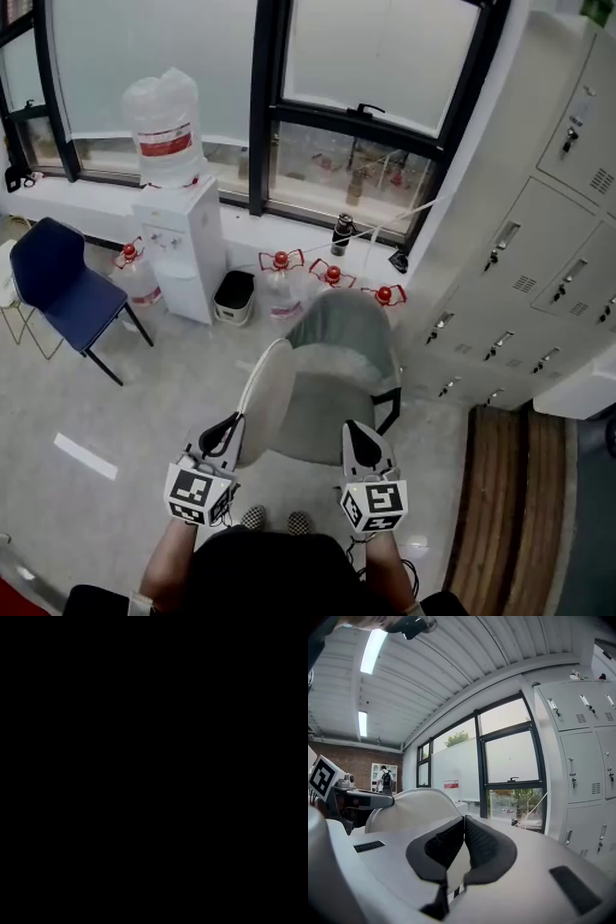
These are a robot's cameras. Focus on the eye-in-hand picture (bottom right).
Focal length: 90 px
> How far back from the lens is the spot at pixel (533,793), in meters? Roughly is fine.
About 1.07m from the camera.
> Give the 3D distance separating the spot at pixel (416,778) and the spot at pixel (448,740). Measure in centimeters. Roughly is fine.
Somewhere around 201cm.
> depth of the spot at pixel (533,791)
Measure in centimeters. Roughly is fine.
It's 108cm away.
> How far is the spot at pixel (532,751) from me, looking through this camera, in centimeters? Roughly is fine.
109cm from the camera.
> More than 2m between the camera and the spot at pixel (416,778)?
yes
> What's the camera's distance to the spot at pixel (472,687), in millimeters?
1344mm, roughly.
